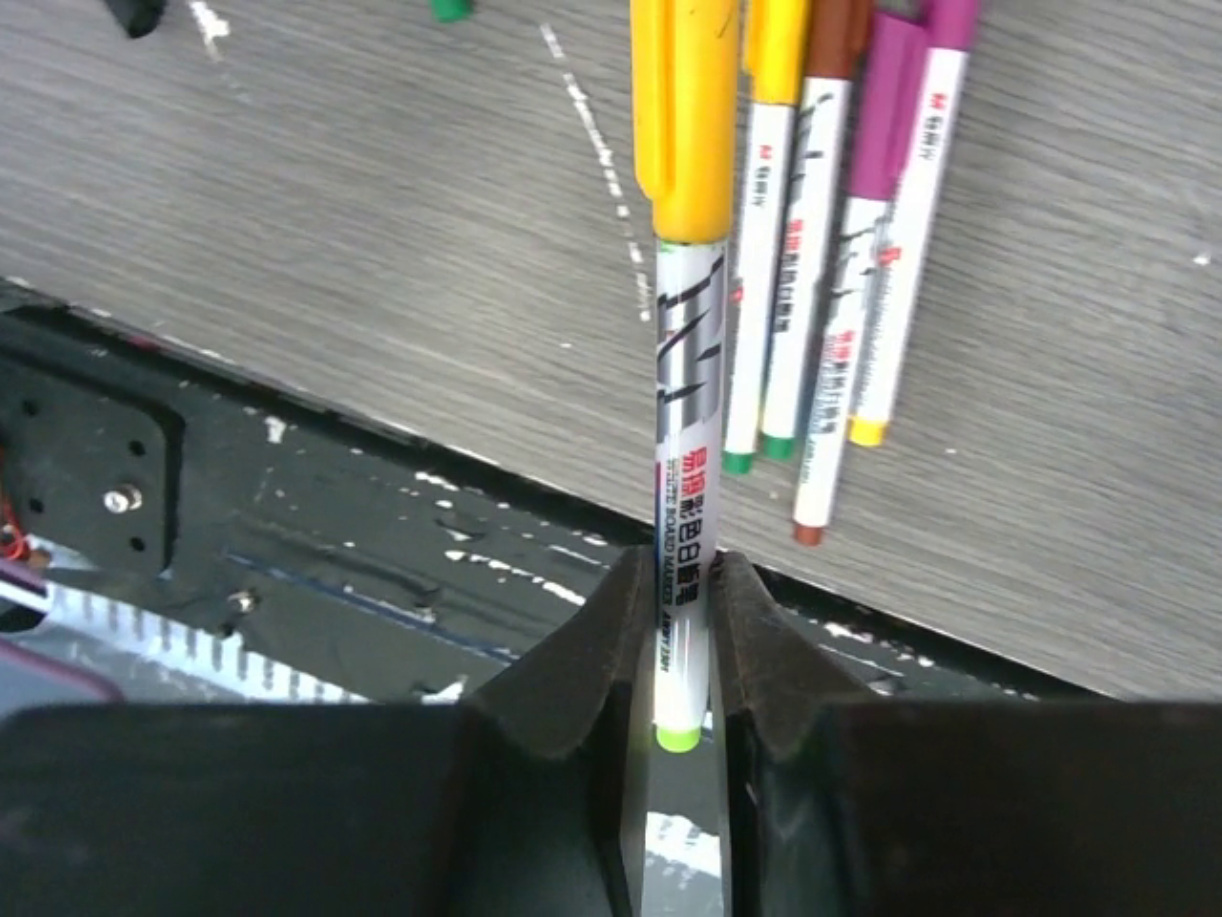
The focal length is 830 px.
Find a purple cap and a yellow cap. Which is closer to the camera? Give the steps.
Purple cap: at (894, 71), depth: about 19.0 cm
Yellow cap: at (692, 170), depth: about 10.6 cm
Depths: 10.6 < 19.0
Answer: yellow cap
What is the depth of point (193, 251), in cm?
25.3
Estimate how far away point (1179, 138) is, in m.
0.194
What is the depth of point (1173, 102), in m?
0.192
